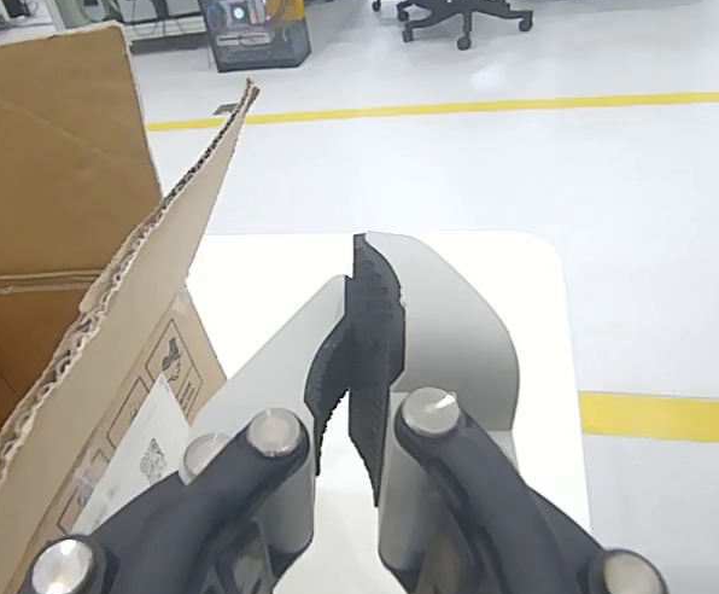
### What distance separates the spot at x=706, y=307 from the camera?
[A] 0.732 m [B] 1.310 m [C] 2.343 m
[B] 1.310 m

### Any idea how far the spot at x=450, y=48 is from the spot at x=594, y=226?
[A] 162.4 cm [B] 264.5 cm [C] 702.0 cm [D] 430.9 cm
[A] 162.4 cm

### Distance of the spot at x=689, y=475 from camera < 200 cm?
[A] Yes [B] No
[A] Yes

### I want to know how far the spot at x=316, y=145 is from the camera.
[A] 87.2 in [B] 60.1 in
[A] 87.2 in

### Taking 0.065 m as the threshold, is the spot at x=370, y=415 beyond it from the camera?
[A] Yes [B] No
[A] Yes

